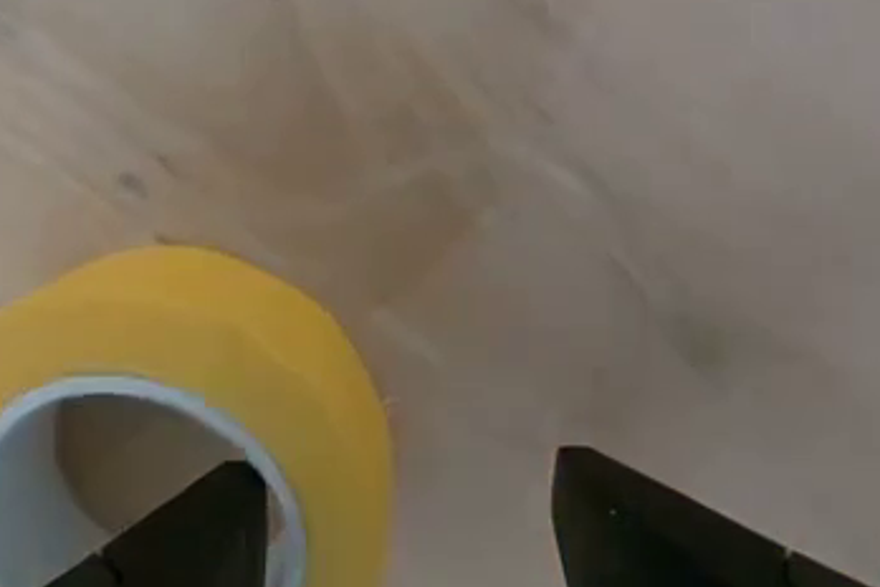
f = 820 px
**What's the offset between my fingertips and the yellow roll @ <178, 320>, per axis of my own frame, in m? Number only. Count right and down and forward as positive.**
(-0.027, -0.026, -0.009)

